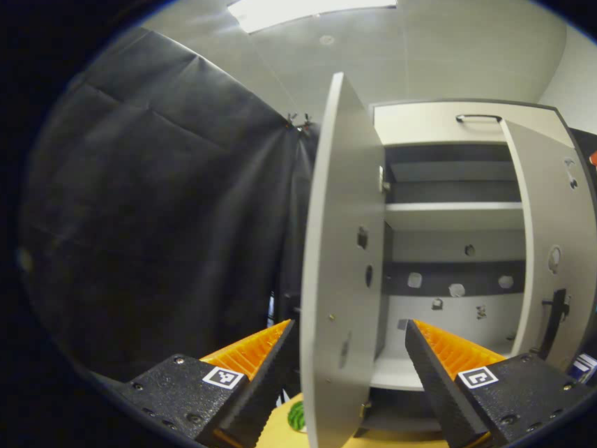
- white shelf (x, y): <454, 215>
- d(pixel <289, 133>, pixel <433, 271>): 0.843 m.
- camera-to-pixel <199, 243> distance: 0.563 m.
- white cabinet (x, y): <450, 121>
